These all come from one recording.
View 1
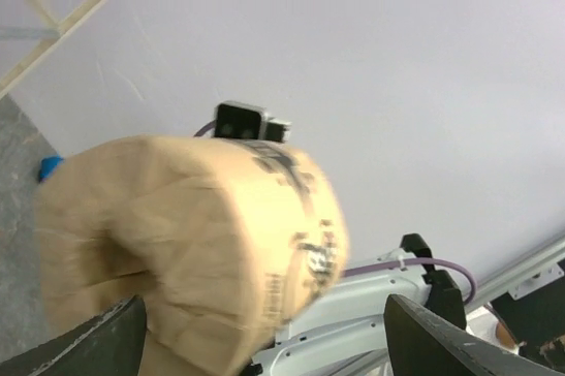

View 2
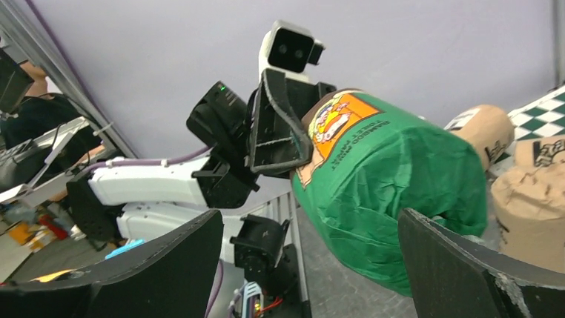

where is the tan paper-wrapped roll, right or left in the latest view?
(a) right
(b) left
a
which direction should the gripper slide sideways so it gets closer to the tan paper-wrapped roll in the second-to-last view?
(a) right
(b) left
b
